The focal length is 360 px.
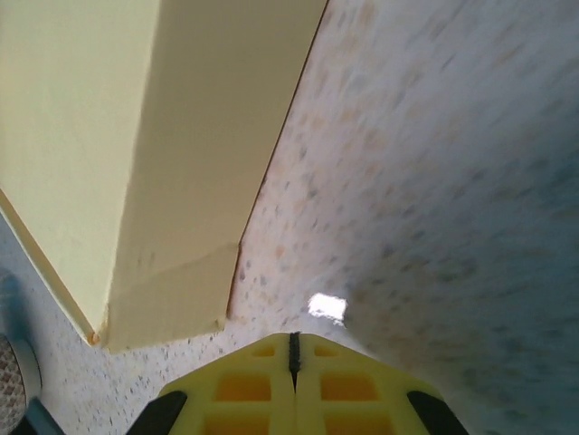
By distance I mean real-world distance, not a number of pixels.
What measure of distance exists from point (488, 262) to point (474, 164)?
21mm

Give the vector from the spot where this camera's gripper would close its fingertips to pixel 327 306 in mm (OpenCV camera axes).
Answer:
(9, -10, 10)

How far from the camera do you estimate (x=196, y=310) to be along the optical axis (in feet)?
0.399

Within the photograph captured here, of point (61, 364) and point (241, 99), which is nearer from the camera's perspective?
point (241, 99)

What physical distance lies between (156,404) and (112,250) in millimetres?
46

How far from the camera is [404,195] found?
84 mm

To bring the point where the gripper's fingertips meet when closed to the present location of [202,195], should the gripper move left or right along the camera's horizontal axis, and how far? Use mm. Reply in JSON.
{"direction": "left", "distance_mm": 26}

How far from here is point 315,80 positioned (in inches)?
3.70

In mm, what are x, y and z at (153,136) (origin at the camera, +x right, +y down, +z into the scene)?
(-30, -19, 78)

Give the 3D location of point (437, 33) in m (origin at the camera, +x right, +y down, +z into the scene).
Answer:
(0.031, -0.039, 0.074)

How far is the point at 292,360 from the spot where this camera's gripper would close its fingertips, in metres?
0.020

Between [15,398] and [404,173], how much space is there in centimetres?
35.8

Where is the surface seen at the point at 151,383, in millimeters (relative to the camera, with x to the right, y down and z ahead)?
(-72, 83, 180)

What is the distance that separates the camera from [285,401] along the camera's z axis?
0.194ft

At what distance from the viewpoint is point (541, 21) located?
0.063 m

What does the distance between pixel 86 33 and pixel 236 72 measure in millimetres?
39

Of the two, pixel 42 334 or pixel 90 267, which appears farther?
pixel 42 334

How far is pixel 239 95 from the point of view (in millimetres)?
87

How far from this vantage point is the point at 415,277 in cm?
8.5

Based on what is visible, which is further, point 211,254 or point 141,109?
point 211,254

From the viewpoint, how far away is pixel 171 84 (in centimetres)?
7.4

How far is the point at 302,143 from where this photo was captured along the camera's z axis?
100 mm

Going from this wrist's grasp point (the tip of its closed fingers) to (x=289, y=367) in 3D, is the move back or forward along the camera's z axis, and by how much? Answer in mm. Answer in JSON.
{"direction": "back", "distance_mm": 22}

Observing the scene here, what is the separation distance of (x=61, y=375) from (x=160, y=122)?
28.5 centimetres

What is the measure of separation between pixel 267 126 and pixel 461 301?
0.066 meters

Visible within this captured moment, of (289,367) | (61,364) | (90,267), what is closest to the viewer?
(289,367)

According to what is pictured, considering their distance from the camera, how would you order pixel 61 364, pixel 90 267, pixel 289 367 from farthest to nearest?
pixel 61 364
pixel 90 267
pixel 289 367
